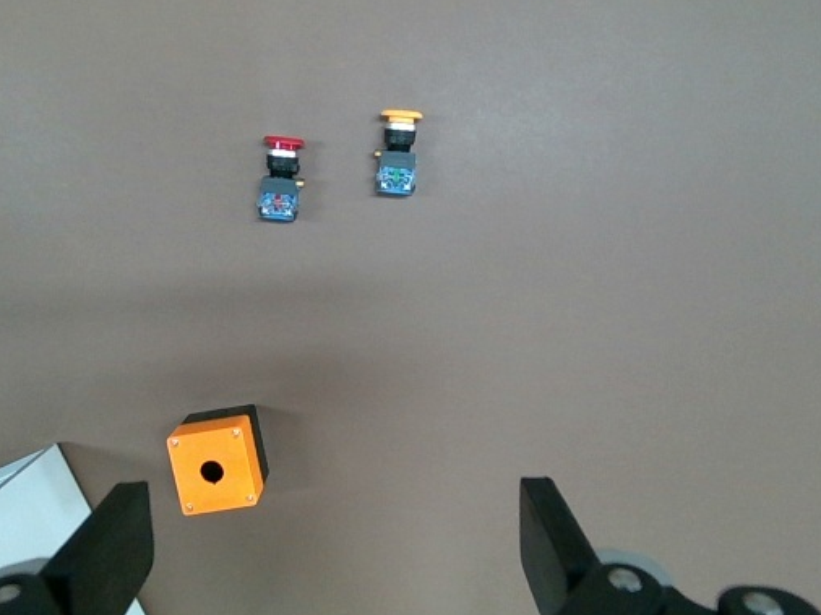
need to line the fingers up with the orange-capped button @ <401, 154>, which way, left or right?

right

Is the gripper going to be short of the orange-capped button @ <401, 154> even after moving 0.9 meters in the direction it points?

No.

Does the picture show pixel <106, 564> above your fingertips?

No.

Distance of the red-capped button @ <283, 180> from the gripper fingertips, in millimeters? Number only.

444

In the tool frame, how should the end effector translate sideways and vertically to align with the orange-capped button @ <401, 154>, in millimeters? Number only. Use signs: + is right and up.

37, 109

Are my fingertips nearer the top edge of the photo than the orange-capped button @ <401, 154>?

No.

